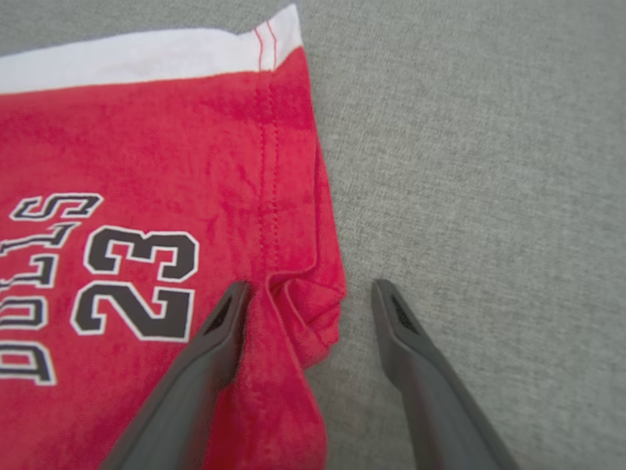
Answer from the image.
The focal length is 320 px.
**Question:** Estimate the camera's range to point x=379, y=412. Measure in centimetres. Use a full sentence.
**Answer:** In camera coordinates, point x=379, y=412 has a depth of 8.5 centimetres.

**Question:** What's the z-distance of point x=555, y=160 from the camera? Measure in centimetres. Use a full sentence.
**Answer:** Looking through the camera, point x=555, y=160 is about 11.0 centimetres away.

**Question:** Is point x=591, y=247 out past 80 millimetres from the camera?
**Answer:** yes

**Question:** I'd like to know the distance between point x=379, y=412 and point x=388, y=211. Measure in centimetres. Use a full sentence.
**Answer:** The vector from point x=379, y=412 to point x=388, y=211 has a length of 6.2 centimetres.

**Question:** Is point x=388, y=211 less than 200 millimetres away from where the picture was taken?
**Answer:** yes

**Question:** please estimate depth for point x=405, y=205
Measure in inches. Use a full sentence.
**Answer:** The range from the camera to point x=405, y=205 is 4.2 inches.

